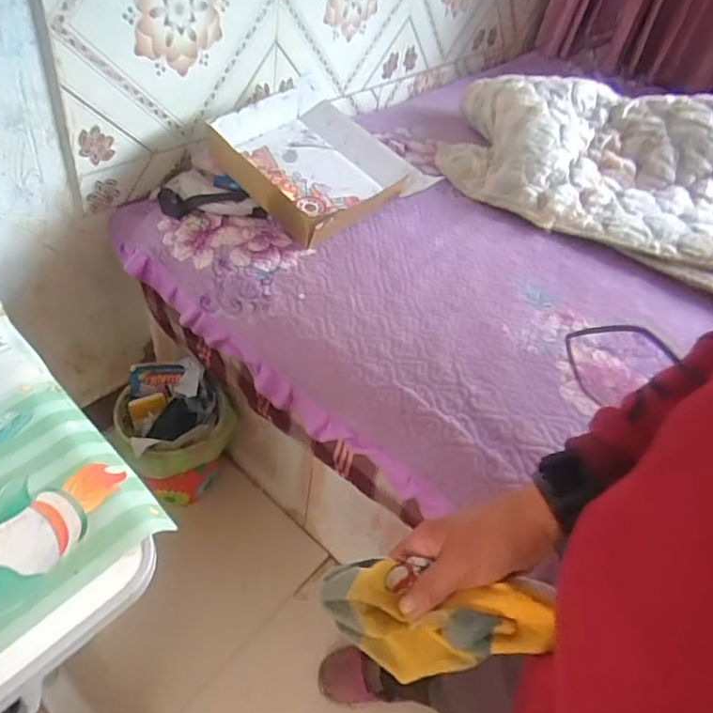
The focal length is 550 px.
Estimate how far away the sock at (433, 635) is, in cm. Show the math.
Edges: (320, 597), (555, 632)
Physical size ≈ 16.3 cm
Size in the image = √((555 - 320)² + (632 - 597)²) = 238 px
Distance from the camera = focal length · physical size / size in the image = 550 · 16.3 / 238 = 37.7 cm
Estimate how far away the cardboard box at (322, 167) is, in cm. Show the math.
Edges: (207, 126), (436, 180)
Physical size ≈ 46.8 cm
Size in the image = √((436 - 207)² + (180 - 126)²) = 235 px
Distance from the camera = focal length · physical size / size in the image = 550 · 46.8 / 235 = 109.5 cm
